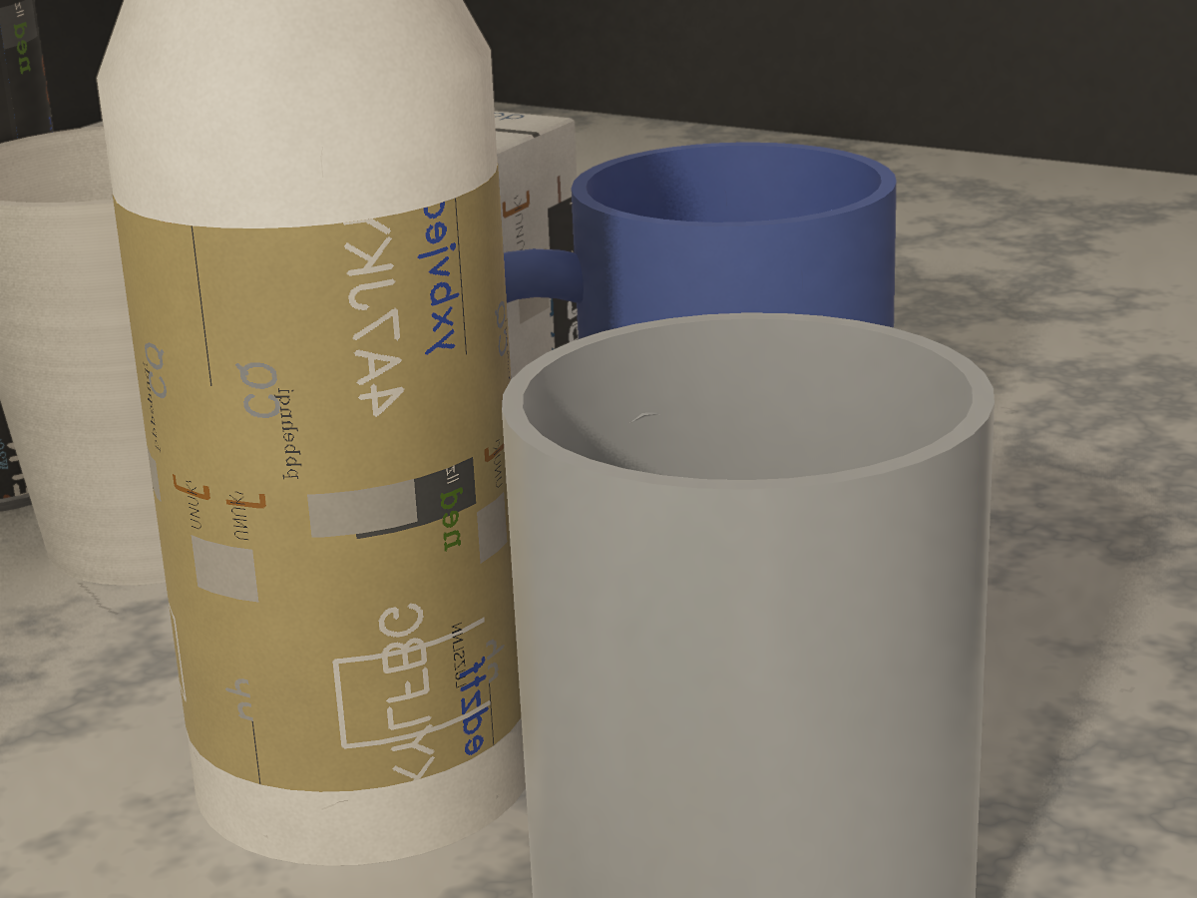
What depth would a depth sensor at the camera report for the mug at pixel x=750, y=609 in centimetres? Roughly 25.9 cm
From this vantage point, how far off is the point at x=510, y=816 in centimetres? Roughly 35.7 cm
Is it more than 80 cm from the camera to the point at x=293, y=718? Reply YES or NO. NO
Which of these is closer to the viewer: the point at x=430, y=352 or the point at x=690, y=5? The point at x=430, y=352
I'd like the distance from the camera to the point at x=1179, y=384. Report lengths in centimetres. Roughly 54.1 cm
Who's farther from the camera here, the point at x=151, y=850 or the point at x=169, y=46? The point at x=151, y=850
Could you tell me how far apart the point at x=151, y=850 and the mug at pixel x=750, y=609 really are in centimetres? Roughly 14.4 cm
